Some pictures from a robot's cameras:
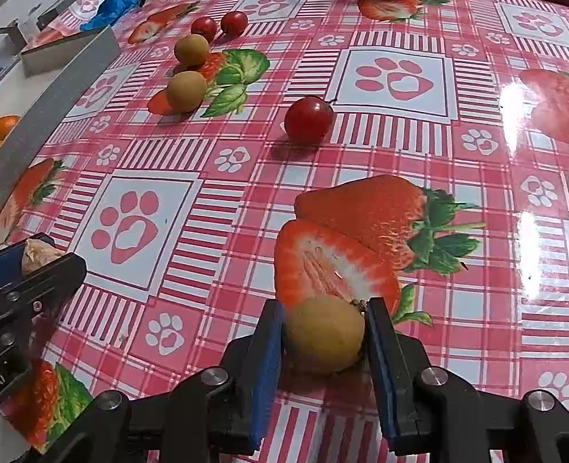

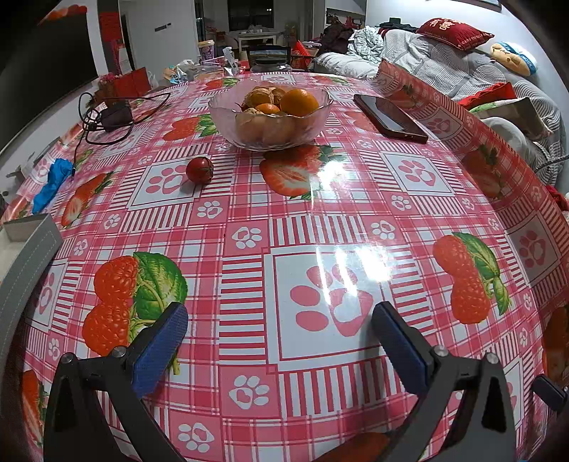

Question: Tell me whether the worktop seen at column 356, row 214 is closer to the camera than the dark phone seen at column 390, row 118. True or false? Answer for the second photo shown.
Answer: True

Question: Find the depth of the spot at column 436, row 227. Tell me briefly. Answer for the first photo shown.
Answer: 5.4in or so.

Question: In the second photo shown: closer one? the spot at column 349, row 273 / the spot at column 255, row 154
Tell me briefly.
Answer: Closer: the spot at column 349, row 273

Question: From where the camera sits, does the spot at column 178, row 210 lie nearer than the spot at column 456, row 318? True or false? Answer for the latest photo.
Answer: False

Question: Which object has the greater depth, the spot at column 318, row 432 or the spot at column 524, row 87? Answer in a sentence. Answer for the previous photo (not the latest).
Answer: The spot at column 524, row 87 sits farther back.

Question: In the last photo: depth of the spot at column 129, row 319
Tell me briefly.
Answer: Looks like 4.2in.

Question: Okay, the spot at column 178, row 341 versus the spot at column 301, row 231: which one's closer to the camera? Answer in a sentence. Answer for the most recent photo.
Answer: The spot at column 178, row 341 is closer.

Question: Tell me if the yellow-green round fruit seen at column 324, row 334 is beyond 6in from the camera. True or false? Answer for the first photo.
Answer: False

